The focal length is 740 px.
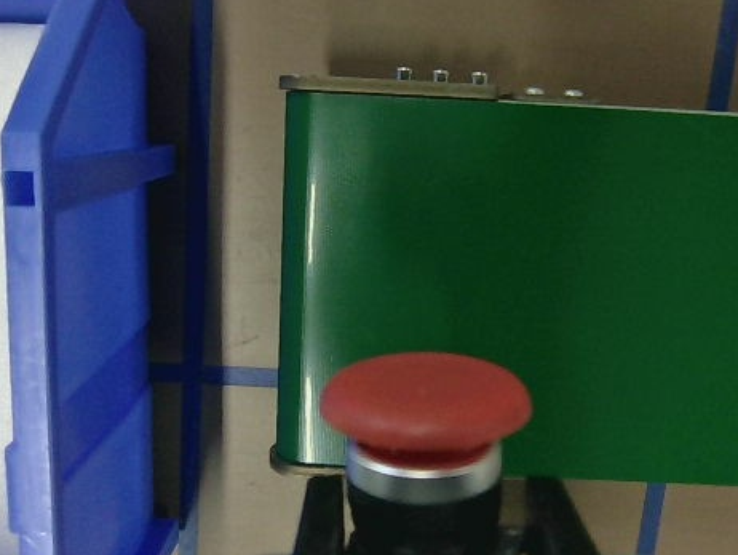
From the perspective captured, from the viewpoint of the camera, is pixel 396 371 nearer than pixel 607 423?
Yes

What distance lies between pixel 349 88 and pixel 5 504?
254 millimetres

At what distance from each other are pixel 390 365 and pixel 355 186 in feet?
0.438

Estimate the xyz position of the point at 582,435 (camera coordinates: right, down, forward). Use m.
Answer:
(0.087, 0.065, 0.303)

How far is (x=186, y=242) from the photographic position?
0.359m

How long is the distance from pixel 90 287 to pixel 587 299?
0.190 metres

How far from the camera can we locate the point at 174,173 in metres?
0.352

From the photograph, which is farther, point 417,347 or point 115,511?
point 115,511

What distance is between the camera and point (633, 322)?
0.959ft

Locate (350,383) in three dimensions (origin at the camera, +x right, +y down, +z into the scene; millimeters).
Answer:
(-4, 22, 153)

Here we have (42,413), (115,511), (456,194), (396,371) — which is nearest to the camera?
(396,371)

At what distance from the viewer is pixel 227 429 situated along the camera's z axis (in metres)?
0.382

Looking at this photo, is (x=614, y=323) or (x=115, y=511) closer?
(x=614, y=323)

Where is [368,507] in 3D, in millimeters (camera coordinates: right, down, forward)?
(0, 43, 139)

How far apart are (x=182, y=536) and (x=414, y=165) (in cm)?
24.2

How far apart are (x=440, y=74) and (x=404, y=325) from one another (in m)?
0.110

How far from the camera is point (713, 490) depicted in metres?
0.384

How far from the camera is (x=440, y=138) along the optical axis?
0.277m

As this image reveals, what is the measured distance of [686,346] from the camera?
294mm

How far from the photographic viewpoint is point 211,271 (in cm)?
36.2

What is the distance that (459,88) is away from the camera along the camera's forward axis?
0.893 ft

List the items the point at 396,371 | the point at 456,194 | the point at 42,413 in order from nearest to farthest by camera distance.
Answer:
the point at 396,371 → the point at 42,413 → the point at 456,194
